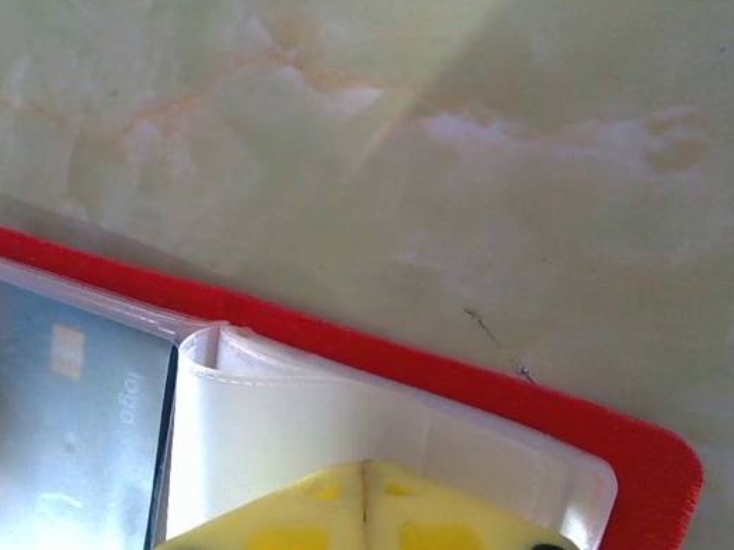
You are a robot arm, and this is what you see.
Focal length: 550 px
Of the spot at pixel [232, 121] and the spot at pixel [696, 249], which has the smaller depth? The spot at pixel [696, 249].
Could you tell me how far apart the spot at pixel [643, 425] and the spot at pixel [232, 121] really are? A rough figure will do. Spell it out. Four inches.
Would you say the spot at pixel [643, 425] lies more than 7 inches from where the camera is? No.
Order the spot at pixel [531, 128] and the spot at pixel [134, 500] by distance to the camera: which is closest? The spot at pixel [531, 128].
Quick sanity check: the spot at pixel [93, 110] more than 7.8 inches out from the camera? No.
